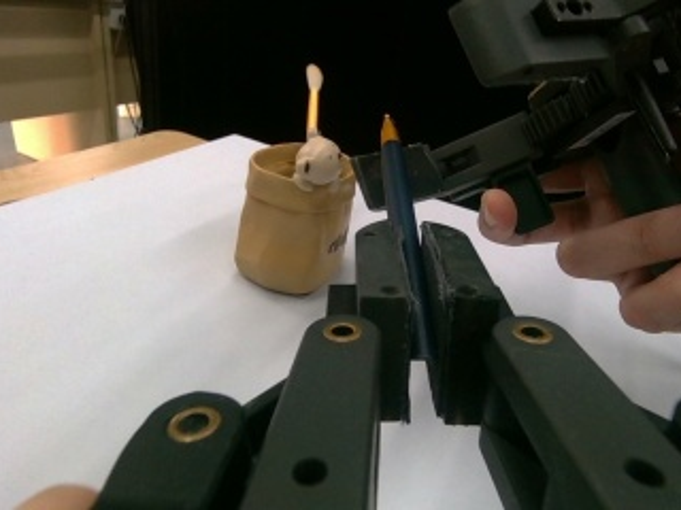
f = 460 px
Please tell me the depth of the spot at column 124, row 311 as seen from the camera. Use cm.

Approximately 27.0 cm.

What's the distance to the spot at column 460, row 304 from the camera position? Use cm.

Roughly 7.9 cm from the viewpoint.

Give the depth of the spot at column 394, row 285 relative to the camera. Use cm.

It's roughly 8.5 cm from the lens.

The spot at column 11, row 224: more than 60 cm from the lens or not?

No.

